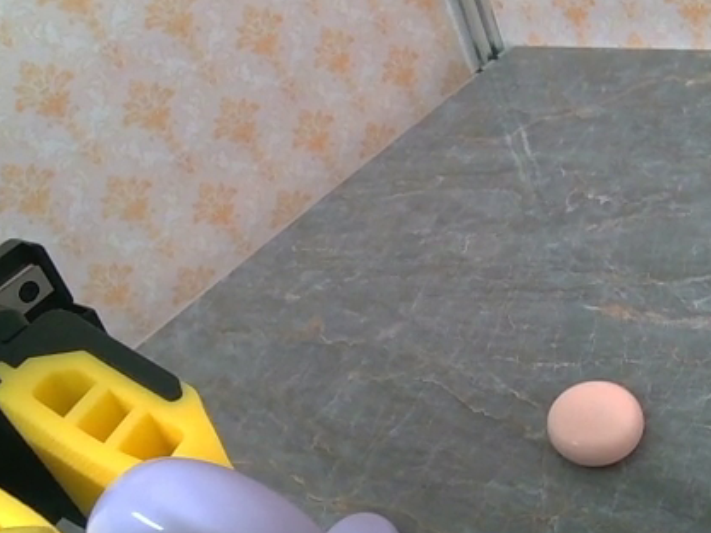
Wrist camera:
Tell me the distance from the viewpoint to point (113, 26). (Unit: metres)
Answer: 0.649 metres
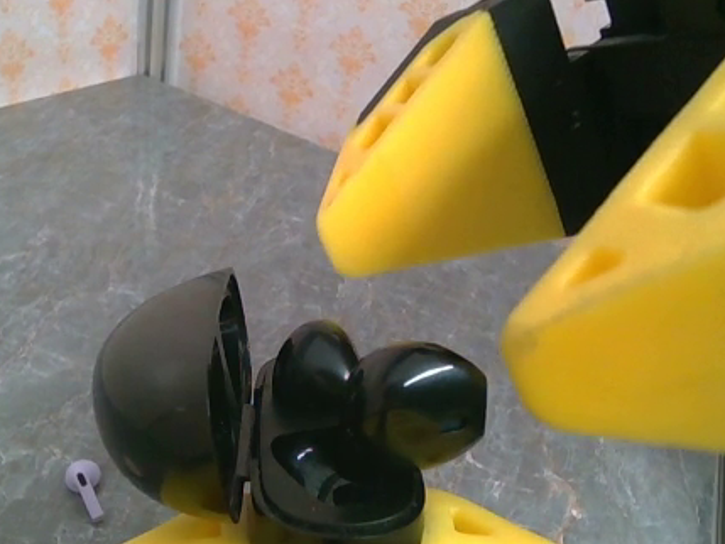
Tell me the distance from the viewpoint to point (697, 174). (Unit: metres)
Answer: 0.075 metres
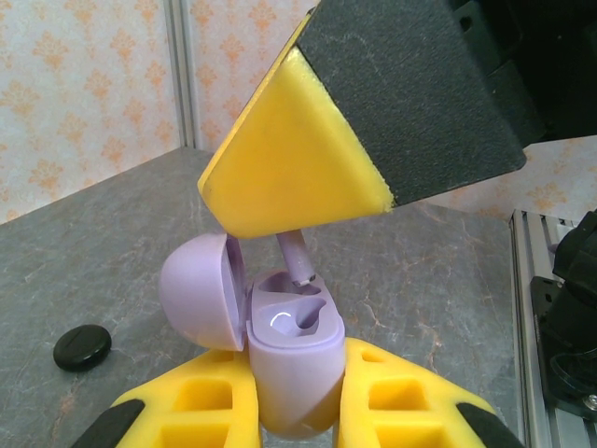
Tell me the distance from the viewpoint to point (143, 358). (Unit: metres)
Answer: 0.357 metres
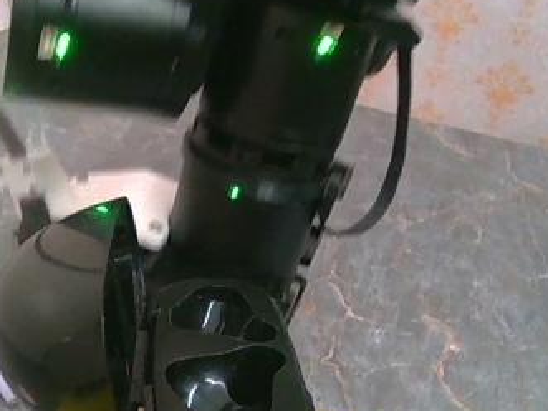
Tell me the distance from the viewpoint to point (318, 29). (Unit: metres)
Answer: 0.213 metres
